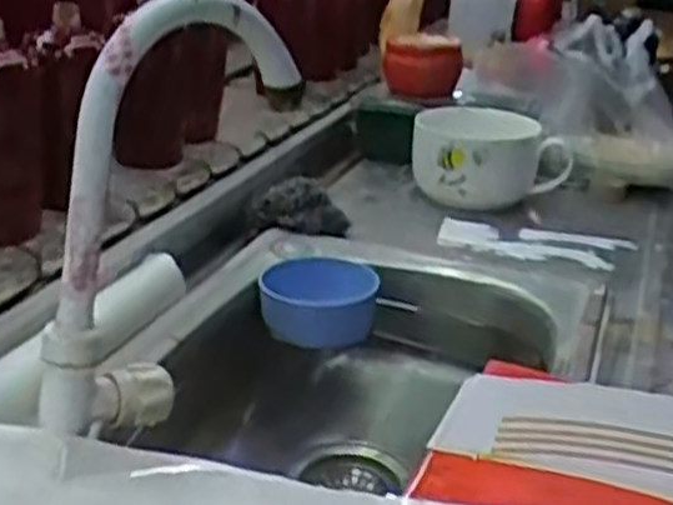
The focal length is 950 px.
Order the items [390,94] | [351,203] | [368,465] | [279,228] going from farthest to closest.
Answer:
[390,94], [351,203], [279,228], [368,465]

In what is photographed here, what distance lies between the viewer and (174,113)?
1.062 meters

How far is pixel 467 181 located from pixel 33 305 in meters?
0.563

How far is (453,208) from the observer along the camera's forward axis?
1.115 metres

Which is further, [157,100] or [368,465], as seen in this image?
[157,100]

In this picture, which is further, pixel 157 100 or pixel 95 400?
pixel 157 100

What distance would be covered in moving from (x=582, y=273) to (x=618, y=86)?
314 millimetres

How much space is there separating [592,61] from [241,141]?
44.3 centimetres

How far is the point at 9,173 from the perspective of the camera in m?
0.829

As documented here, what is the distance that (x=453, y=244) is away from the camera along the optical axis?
984 mm

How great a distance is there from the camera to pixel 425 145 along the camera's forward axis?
1050mm

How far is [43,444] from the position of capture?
0.575 meters

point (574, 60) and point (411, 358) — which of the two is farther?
point (574, 60)

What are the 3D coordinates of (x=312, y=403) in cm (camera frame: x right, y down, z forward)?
(-2.4, 15.4, 97.2)

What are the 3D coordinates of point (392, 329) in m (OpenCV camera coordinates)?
(0.056, 0.076, 0.939)

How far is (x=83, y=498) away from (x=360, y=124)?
815mm

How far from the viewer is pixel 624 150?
1.211 meters

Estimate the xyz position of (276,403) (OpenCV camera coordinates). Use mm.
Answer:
(-63, 157, 996)

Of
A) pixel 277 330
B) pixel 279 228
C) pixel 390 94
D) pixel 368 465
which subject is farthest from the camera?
pixel 390 94

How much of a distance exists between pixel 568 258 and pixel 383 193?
25.1cm

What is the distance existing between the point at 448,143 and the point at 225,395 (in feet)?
1.186

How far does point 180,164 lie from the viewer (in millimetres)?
1106

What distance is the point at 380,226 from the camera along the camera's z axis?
116.2cm
